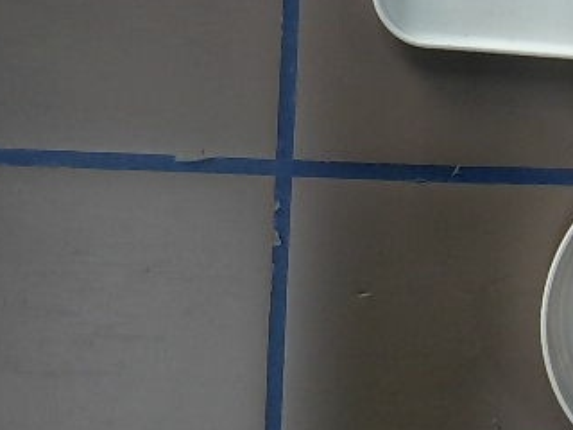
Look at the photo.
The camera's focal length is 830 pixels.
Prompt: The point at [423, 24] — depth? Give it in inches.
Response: ~19in

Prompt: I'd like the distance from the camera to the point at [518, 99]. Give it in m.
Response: ~0.48m

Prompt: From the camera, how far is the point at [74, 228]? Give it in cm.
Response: ~49cm

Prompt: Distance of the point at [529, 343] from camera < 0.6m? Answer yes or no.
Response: yes

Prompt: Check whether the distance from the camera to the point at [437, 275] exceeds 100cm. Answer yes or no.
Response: no

